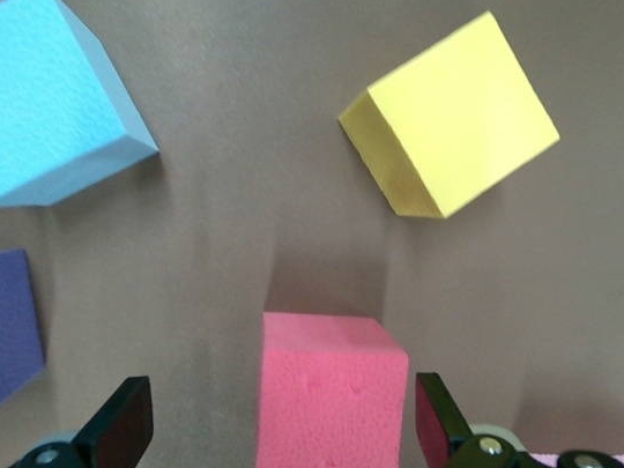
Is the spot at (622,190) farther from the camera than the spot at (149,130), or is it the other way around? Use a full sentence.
Ranking the spot at (622,190) and the spot at (149,130) by depth, the farther comes out as the spot at (622,190).
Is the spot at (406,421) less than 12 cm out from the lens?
No
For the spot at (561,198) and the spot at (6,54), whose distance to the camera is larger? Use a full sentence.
Comparing the spot at (561,198) with the spot at (6,54), the object at greater depth is the spot at (561,198).
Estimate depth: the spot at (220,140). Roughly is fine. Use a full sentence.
The depth of the spot at (220,140) is 22 cm.
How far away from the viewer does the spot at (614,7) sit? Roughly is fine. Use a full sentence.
Looking through the camera, the spot at (614,7) is about 25 cm away.
